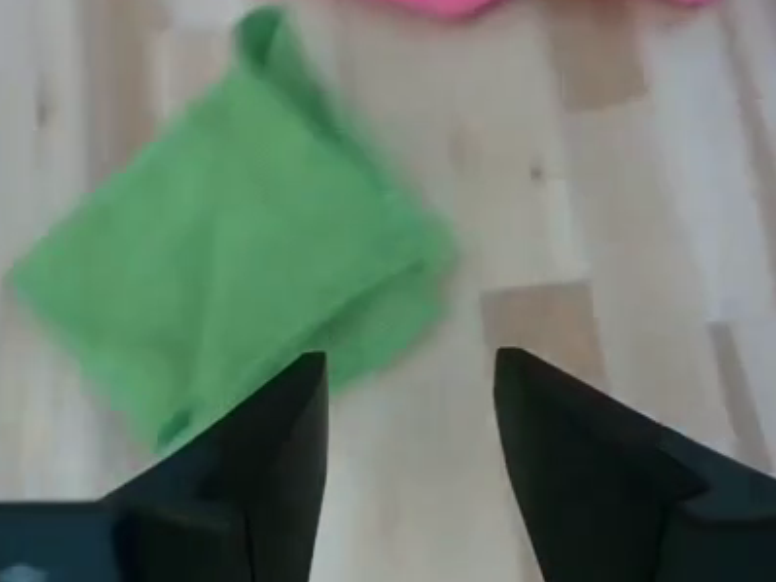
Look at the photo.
Quick check: fingertips to the light-green microfiber towel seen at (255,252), along the approach axis, how far?
[1] 4cm [2] 13cm [3] 7cm
[2]

Should the TCP slide left or right to align with the light-green microfiber towel?
[1] left [2] right
[1]

